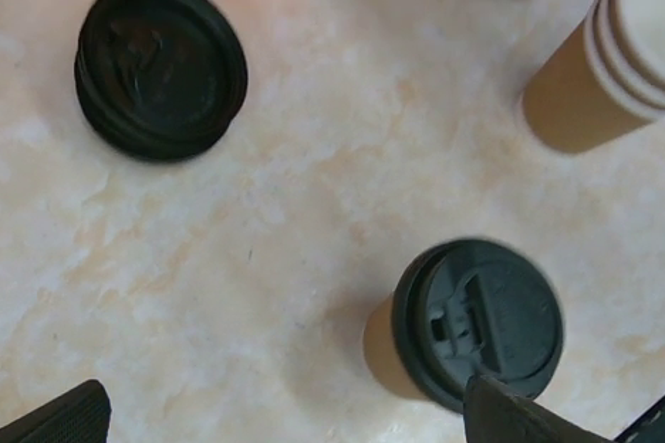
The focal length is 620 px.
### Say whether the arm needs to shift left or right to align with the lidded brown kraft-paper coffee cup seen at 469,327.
right

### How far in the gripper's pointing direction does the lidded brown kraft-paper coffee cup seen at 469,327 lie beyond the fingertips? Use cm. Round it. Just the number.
10

